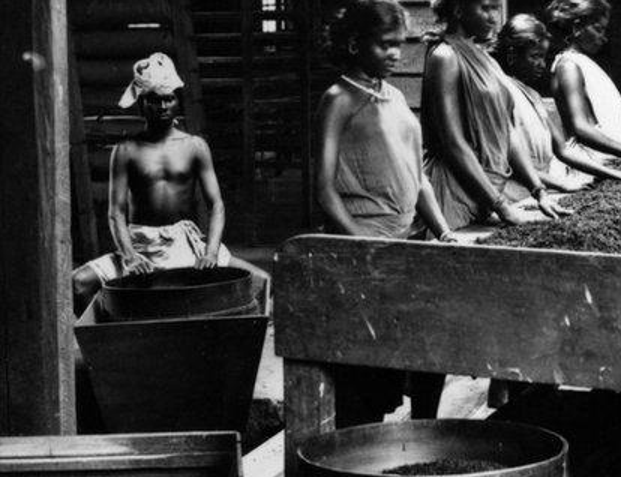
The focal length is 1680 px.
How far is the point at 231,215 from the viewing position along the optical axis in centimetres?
1523

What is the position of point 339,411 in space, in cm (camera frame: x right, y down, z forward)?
(9, 56, 546)

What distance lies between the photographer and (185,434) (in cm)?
520

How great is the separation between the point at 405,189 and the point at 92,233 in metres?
6.41

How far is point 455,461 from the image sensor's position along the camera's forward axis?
453cm

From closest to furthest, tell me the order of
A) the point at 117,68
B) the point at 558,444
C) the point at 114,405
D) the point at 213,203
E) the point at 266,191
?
the point at 558,444 < the point at 114,405 < the point at 213,203 < the point at 117,68 < the point at 266,191

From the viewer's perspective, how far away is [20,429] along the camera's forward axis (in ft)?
17.5

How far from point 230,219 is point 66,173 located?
9883 mm

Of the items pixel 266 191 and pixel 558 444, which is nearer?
pixel 558 444

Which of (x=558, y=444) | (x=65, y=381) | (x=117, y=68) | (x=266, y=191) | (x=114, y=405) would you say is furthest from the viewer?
(x=266, y=191)

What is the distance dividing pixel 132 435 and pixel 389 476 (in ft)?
4.05

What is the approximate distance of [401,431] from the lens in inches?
185

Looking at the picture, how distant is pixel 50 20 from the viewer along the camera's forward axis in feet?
17.0

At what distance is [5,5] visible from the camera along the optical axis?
5173 mm

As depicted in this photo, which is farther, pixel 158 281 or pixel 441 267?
pixel 158 281

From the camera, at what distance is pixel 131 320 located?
6507 millimetres

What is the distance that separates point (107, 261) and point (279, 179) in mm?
10960

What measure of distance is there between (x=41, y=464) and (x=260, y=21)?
13.6 metres

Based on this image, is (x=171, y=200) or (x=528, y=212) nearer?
(x=528, y=212)

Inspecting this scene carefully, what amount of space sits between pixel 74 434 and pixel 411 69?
19.8 ft

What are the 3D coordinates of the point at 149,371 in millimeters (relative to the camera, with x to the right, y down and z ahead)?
(-619, 510, 6434)

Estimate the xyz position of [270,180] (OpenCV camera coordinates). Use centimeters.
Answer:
(-44, -64, 1852)

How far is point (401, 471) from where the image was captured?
4430 mm
